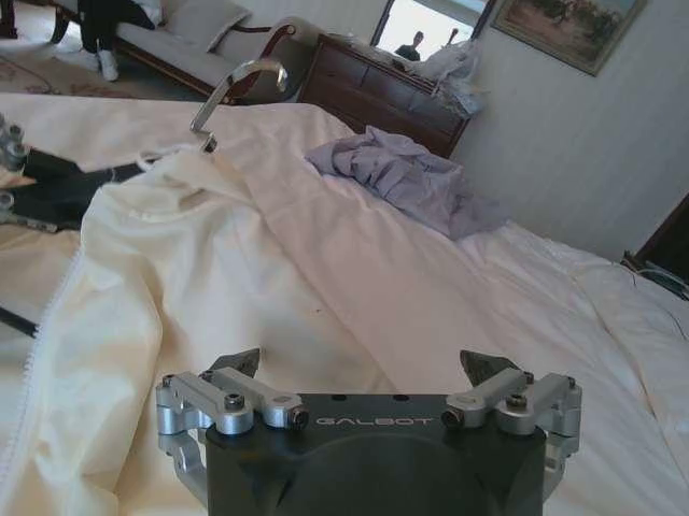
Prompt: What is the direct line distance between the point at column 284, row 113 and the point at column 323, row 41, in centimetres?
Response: 188

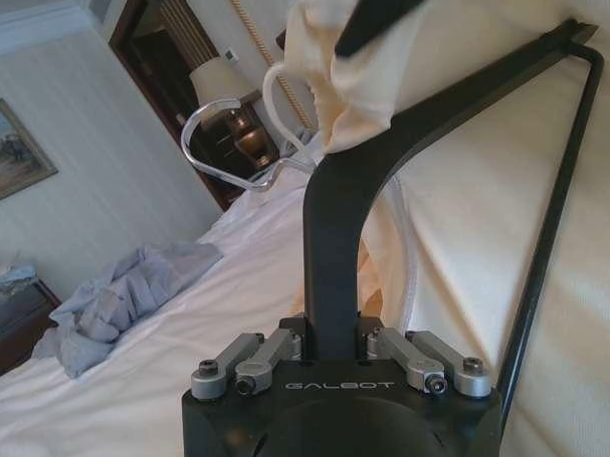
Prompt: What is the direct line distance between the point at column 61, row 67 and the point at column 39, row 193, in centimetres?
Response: 103

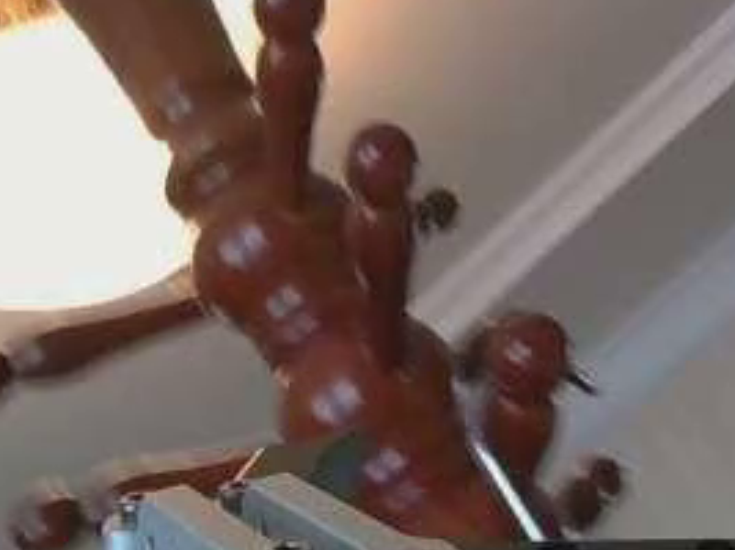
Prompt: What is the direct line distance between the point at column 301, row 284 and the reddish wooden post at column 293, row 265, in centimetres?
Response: 1

